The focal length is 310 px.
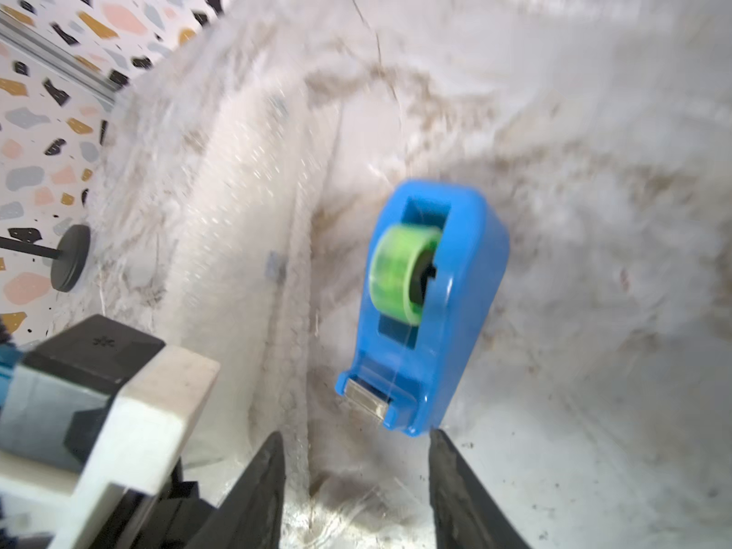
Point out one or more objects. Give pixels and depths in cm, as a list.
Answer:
- marble table (637, 381): 13.3 cm

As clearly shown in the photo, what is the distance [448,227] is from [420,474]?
4.90 inches

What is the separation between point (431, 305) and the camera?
0.458 ft

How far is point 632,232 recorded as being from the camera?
144 mm

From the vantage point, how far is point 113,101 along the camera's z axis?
65.1 centimetres

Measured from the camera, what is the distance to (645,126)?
150mm

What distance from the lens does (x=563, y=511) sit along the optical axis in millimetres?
136

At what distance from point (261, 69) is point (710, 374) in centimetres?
42.0

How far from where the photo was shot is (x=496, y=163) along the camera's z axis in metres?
0.183

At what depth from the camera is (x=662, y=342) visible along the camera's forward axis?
0.132 meters

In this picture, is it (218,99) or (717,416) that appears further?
(218,99)

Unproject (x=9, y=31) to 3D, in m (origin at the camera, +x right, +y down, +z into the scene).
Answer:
(-0.632, -0.401, 0.520)

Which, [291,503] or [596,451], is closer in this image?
[596,451]

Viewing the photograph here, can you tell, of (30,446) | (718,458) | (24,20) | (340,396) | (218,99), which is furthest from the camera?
(24,20)

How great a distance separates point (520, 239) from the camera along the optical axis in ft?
0.550

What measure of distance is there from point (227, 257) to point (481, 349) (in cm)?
17.2

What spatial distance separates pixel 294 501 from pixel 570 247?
0.720 ft

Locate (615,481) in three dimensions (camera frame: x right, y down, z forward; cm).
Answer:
(10.2, 7.9, 13.0)
